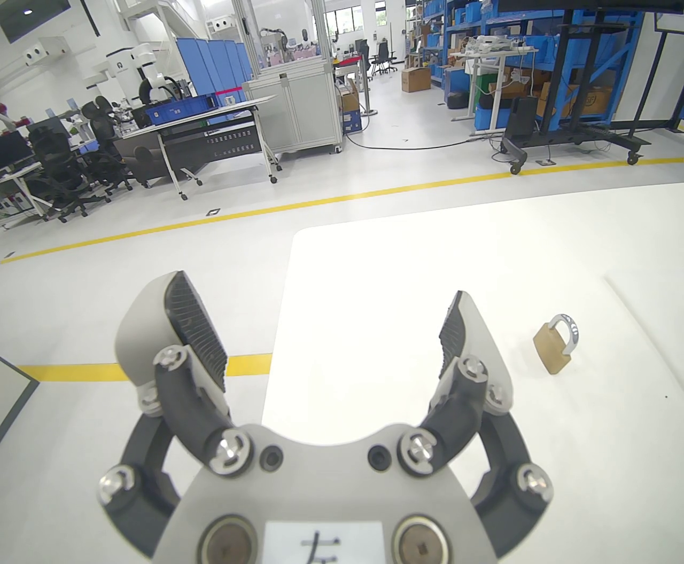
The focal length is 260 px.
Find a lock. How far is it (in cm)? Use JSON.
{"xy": [556, 347], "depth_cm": 24.8}
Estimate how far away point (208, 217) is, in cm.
234.0
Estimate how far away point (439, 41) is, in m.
4.699
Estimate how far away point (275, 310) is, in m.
1.365
